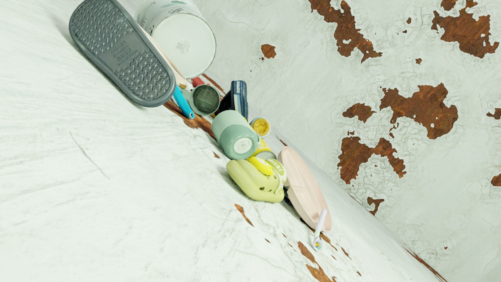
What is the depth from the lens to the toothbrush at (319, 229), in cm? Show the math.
Edge pixels: (323, 208), (317, 251)
Physical size parallel to the image plane ~ 9.1 cm
Size in the image = sqrt((323 - 317)**2 + (251 - 208)**2) = 43 px
Focal length ~ 360 px
Distance from the camera = focal length * physical size / size in the image = 360 * 9.1 / 43 = 76.2 cm
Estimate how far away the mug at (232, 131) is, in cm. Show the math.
Edge pixels: (217, 114), (250, 156)
Physical size parallel to the image plane ~ 12.4 cm
Size in the image = sqrt((250 - 217)**2 + (156 - 114)**2) = 53 px
Distance from the camera = focal length * physical size / size in the image = 360 * 12.4 / 53 = 84.2 cm
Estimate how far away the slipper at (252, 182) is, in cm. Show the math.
Edge pixels: (228, 173), (286, 173)
Physical size parallel to the image plane ~ 11.5 cm
Size in the image = 286 - 228 = 58 px
Distance from the camera = focal length * physical size / size in the image = 360 * 11.5 / 58 = 71.4 cm
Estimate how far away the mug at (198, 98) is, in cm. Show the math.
Edge pixels: (183, 96), (220, 96)
Physical size parallel to the image plane ~ 10.3 cm
Size in the image = 220 - 183 = 37 px
Distance from the camera = focal length * physical size / size in the image = 360 * 10.3 / 37 = 100.2 cm
